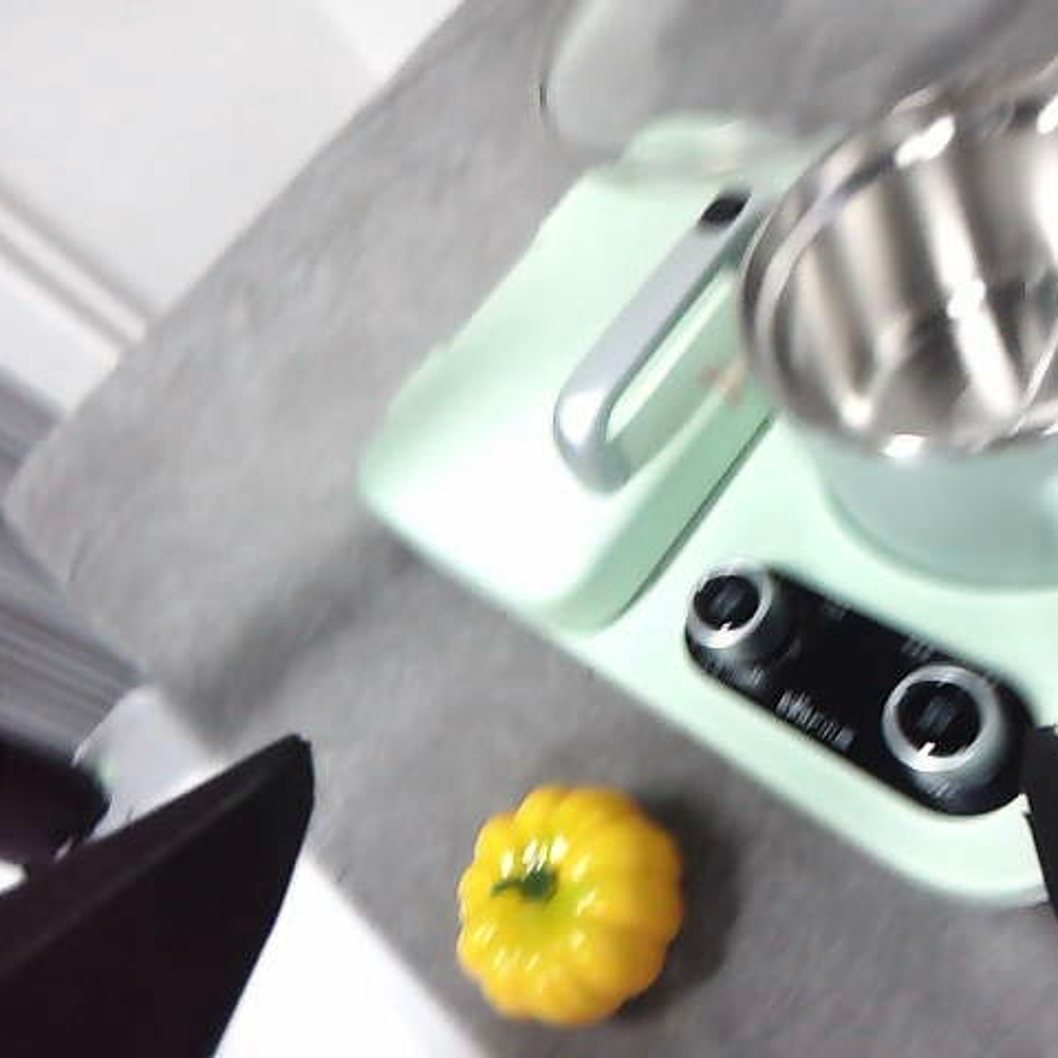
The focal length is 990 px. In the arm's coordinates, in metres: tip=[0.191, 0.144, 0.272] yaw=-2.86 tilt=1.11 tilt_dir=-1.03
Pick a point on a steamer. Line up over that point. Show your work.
Steamer: pixel (1023, 265)
Going straight down, the gripper lands: below the image
Error right in the image: about 0.063 m
Error up in the image: about 0.211 m
Image right, in the arm's axes = (cos(yaw), sin(yaw)) = (cos(-2.86), sin(-2.86)) = (-0.961, -0.278)
Image up, in the arm's axes = (-sin(yaw), cos(yaw)) = (0.278, -0.961)
Move = error right * image right + error up * image up = 0.063 * (-0.961, -0.278) + 0.211 * (0.278, -0.961) = (-0.002, -0.220) m
Goal = tip + move = (0.191, 0.144) + (-0.002, -0.220) = (0.189, -0.076) m
Distance to move = sqrt((-0.002)^2 + (-0.220)^2) = 0.220 m
Lined up to begin with (within 0.02 m)? 0.220 >= 0.02, so no
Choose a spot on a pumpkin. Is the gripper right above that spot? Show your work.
Pumpkin: pixel (571, 904)
Going straight down, the gripper lands: below the image
Error right in the image: about -0.134 m
Error up in the image: about 0.059 m
Image right, in the arm's axes = (cos(yaw), sin(yaw)) = (cos(-2.86), sin(-2.86)) = (-0.961, -0.278)
Image up, in the arm's axes = (-sin(yaw), cos(yaw)) = (0.278, -0.961)
Move = error right * image right + error up * image up = -0.134 * (-0.961, -0.278) + 0.059 * (0.278, -0.961) = (0.145, -0.019) m
Goal = tip + move = (0.191, 0.144) + (0.145, -0.019) = (0.336, 0.125) m
Distance to move = sqrt(0.145^2 + (-0.019)^2) = 0.146 m
Lined up (within 0.02 m)? 0.146 >= 0.02, so no
